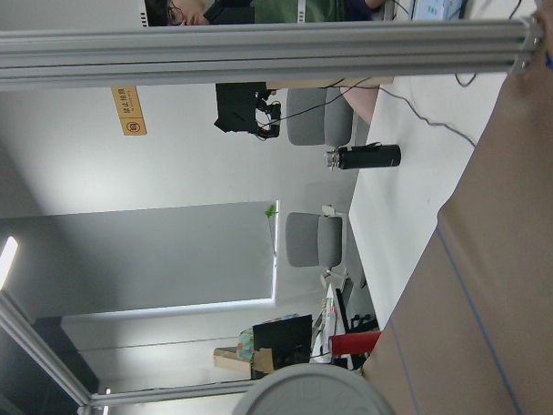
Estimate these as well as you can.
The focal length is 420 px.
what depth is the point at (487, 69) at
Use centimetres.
53.3 centimetres.

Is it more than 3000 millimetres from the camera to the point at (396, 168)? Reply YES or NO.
NO.

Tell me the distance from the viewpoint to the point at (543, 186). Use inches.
21.6 inches.

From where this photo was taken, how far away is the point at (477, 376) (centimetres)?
69.8 centimetres.

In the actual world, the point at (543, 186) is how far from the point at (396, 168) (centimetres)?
76.0 centimetres.

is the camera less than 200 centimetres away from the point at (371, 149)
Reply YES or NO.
YES.

